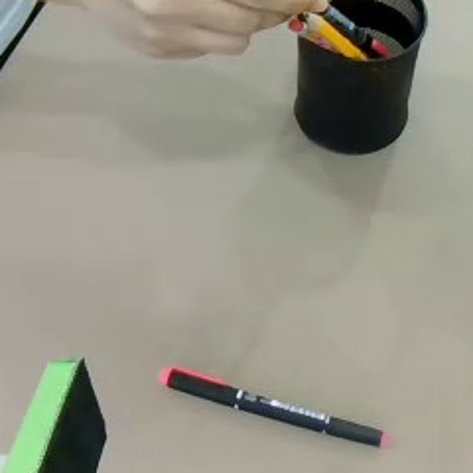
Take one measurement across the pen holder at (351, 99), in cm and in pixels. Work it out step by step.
True size ≈ 7.3 cm
Edges: (298, 49), (412, 71)
Size in pixels = √((412 − 298)² + (71 − 49)²) = 116 px
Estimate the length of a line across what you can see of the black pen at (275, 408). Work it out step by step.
True size ≈ 13.7 cm
Edges: (161, 374), (387, 443)
Size in pixels = √((387 − 161)² + (443 − 374)²) = 236 px
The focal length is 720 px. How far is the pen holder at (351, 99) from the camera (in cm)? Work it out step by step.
Distance from the camera = focal length × true size ÷ size in pixels = 720 × 7.3 ÷ 116 = 45.3 cm
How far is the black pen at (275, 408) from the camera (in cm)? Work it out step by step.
Distance from the camera = focal length × true size ÷ size in pixels = 720 × 13.7 ÷ 236 = 41.8 cm
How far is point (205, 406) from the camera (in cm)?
40.4
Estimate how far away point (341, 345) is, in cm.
42.4
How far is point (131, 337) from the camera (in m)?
0.429
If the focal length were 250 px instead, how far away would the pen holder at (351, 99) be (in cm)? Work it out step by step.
Distance from the camera = focal length × true size ÷ size in pixels = 250 × 7.3 ÷ 116 = 15.7 cm
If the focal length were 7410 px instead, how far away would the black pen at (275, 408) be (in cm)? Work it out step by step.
Distance from the camera = focal length × true size ÷ size in pixels = 7410 × 13.7 ÷ 236 = 430.2 cm
